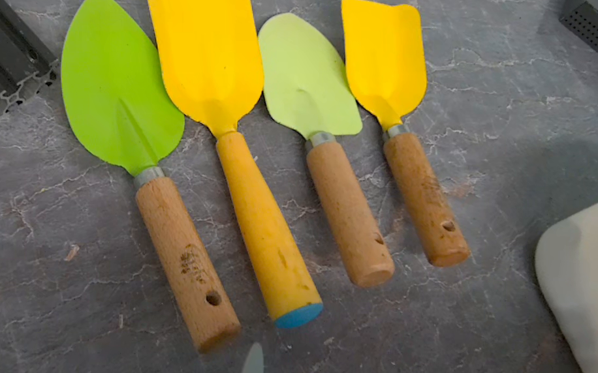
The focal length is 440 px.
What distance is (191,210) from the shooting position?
23.6 cm

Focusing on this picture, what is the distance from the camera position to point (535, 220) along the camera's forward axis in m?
0.370

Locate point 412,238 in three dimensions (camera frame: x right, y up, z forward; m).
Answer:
(0.066, -0.030, 0.307)

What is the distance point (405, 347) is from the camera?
0.889 ft

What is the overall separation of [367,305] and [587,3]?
0.393 m

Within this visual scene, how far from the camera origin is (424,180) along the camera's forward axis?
29.5 cm

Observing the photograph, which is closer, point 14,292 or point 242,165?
point 14,292

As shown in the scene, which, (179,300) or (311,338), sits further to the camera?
(311,338)

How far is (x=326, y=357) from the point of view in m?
0.243

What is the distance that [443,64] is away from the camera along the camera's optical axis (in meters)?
0.402

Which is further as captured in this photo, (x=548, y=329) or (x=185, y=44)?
(x=548, y=329)

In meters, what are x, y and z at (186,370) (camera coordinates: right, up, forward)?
(-0.054, -0.081, 0.202)

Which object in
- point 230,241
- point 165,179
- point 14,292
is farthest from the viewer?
point 230,241

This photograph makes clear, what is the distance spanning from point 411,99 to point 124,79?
206mm

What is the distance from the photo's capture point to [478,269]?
12.73 inches

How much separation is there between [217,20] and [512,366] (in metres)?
0.263

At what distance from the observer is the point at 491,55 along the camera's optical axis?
0.437 meters

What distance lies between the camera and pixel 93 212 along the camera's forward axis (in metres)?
0.206

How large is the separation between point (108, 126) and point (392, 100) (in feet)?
0.664

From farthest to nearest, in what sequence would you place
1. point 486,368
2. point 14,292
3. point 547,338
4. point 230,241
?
point 547,338 > point 486,368 > point 230,241 > point 14,292

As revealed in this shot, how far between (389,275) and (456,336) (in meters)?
0.077

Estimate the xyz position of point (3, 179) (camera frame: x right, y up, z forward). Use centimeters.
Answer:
(-14.6, 0.3, 18.9)

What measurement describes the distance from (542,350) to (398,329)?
0.335 feet
